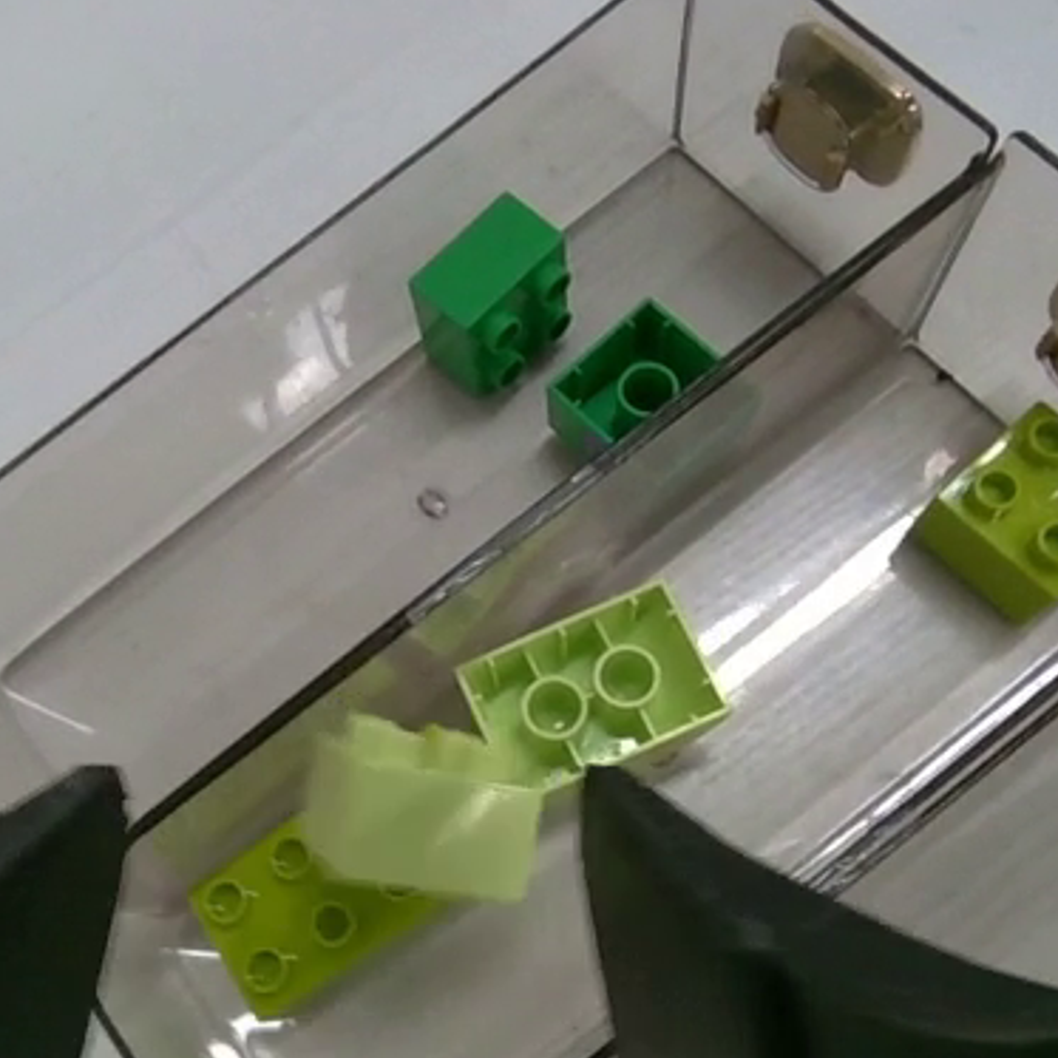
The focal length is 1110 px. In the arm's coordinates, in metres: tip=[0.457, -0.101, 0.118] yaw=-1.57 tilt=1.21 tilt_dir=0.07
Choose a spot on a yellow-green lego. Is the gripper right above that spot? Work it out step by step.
Yellow-green lego: at (1045, 503)
Spot straight below the gripper: (378, 820)
Offset right in the picture ≈ 0.126 m
Offset up in the picture ≈ 0.069 m
Picture right, in the arm's axes = (cos(yaw), sin(yaw)) = (cos(-1.57), sin(-1.57)) = (0.001, -1.000)
Picture up, in the arm's axes = (-sin(yaw), cos(yaw)) = (1.000, 0.001)
Move = offset right × picture right + offset up × picture up = 0.126 × (0.001, -1.000) + 0.069 × (1.000, 0.001) = (0.069, -0.126) m
Target = tip + move = (0.457, -0.101) + (0.069, -0.126) = (0.526, -0.227) m
Distance to move = √(0.069² + (-0.126)²) = 0.144 m
Lined up (within 0.02 m)? 0.144 ≥ 0.02, so no
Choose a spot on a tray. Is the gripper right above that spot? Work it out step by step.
Tray: at (75, 616)
Spot straight below the gripper: (378, 820)
Offset right in the picture ≈ -0.090 m
Offset up in the picture ≈ 0.067 m
Picture right, in the arm's axes = (cos(yaw), sin(yaw)) = (cos(-1.57), sin(-1.57)) = (0.001, -1.000)
Picture up, in the arm's axes = (-sin(yaw), cos(yaw)) = (1.000, 0.001)
Move = offset right × picture right + offset up × picture up = -0.090 × (0.001, -1.000) + 0.067 × (1.000, 0.001) = (0.067, 0.090) m
Target = tip + move = (0.457, -0.101) + (0.067, 0.090) = (0.524, -0.011) m
Distance to move = √(0.067² + 0.090²) = 0.112 m
Lined up (within 0.02 m)? 0.112 ≥ 0.02, so no
